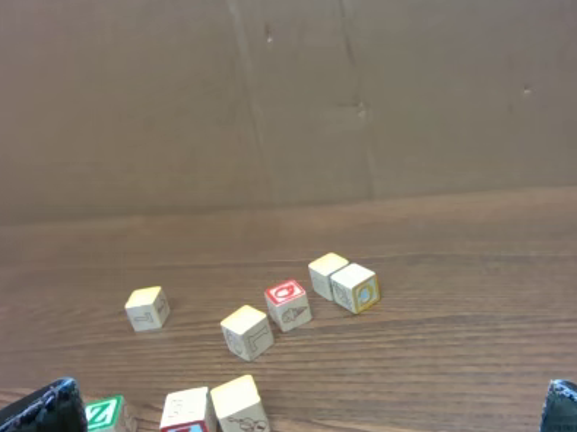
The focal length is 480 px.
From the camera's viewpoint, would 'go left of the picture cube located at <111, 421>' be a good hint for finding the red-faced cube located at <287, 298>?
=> No.
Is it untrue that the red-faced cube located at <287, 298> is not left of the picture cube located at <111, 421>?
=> No.
